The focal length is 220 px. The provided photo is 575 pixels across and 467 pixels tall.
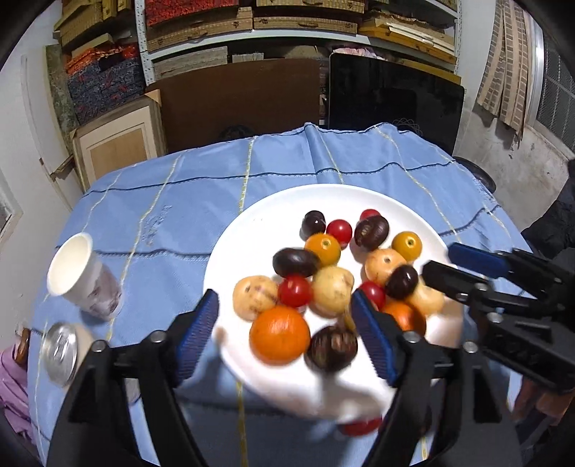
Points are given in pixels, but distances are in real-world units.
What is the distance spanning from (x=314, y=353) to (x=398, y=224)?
186mm

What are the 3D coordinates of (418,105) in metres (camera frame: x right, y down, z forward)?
(0.794, -0.778, 0.957)

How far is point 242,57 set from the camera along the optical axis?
0.830m

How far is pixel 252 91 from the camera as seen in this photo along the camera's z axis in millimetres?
918

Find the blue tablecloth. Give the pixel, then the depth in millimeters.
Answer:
(179, 194), 332 millimeters

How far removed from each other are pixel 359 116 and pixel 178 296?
119.2 centimetres

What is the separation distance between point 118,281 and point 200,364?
155mm

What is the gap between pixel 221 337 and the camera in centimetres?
15.3

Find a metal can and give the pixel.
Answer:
[59,350]

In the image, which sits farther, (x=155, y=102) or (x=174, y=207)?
(x=155, y=102)

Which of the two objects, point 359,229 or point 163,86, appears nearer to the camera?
point 359,229

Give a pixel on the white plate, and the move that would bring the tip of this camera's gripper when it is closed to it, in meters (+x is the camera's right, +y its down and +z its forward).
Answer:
[251,230], offset (-0.036, -0.042, 0.112)

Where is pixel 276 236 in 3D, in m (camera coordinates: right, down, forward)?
(-0.009, -0.001, 0.253)

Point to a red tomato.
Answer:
(359,426)

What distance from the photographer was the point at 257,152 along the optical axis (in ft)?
1.315

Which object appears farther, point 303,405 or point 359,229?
point 359,229

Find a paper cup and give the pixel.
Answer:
(81, 274)

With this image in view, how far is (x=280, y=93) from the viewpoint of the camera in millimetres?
949

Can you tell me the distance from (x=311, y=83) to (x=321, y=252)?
3.564 ft

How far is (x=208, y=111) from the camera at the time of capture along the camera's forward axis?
94.5 cm

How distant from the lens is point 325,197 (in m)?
0.273

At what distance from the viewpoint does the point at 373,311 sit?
0.092 m

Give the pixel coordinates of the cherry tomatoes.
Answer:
(340, 231)
